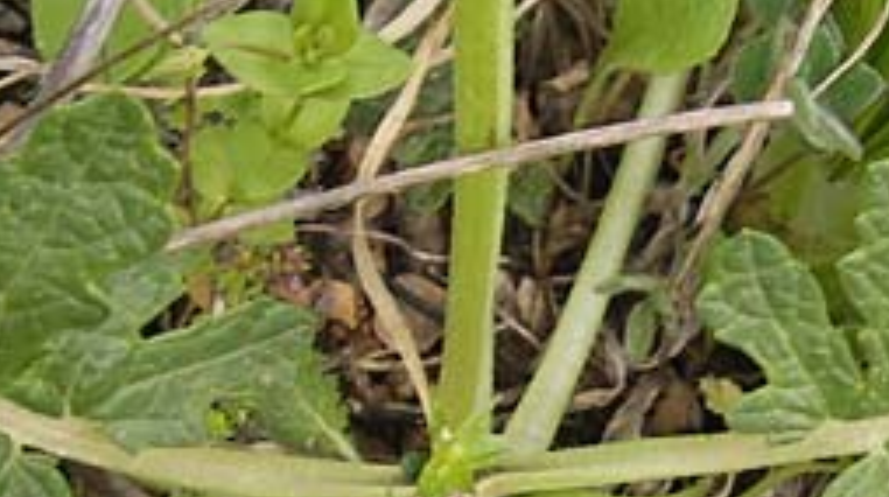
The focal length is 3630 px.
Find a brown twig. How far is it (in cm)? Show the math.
Position in the image: (484, 159)
Endpoints: (169, 243), (785, 103)
Apparent size = sqrt((785 - 169)^2 + (243 - 103)^2) = 632 px
Actual size ≈ 7.0 cm
Distance from the camera = focal length * actual size / apparent size = 3630 * 7.0 / 632 = 40.2 cm
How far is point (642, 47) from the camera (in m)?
0.43
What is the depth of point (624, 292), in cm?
44.7
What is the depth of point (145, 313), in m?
0.40
